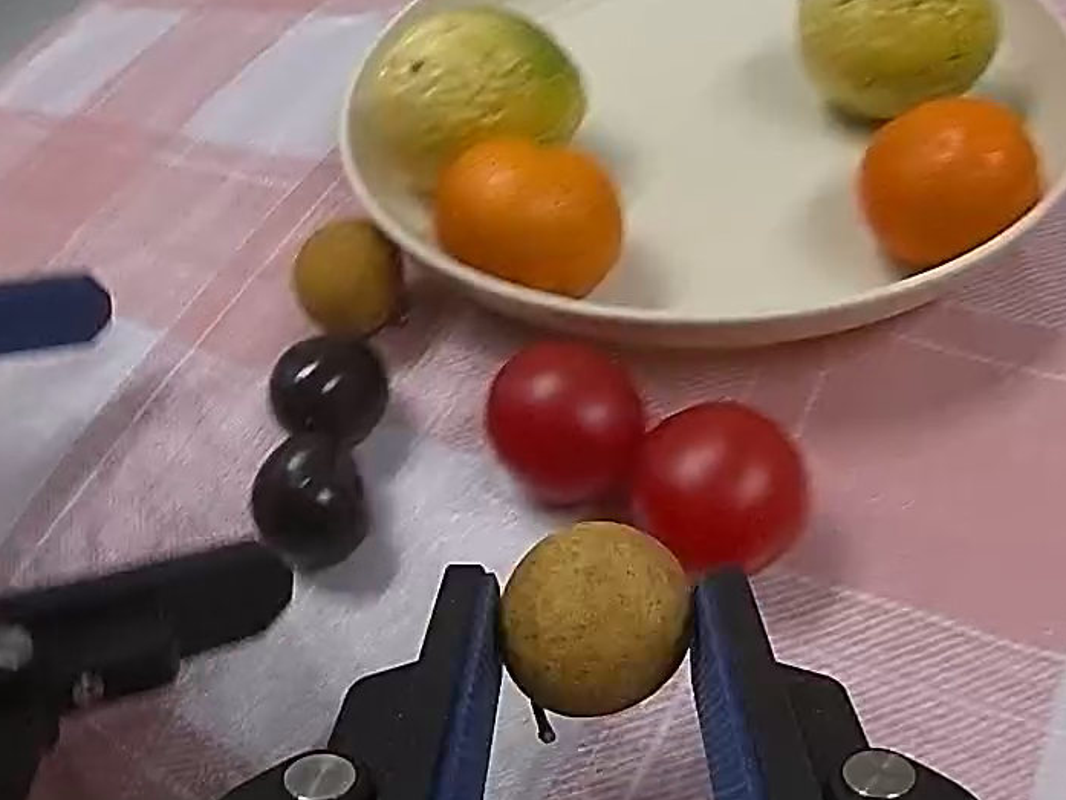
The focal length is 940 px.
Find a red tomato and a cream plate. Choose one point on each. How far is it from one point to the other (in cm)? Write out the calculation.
Red tomato: pixel (721, 490), depth: about 15.1 cm
Cream plate: pixel (670, 0), depth: about 28.9 cm
Difference in the image plane: about 14.0 cm
Depth difference = 28.9 - 15.1 = 13.8 cm
Straight-line distance = sqrt(difference in the image plane^2 + depth difference^2) = sqrt(14.0^2 + 13.8^2) = 19.7 cm
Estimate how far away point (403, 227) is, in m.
0.207
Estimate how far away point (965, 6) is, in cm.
20.4
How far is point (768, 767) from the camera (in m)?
0.079
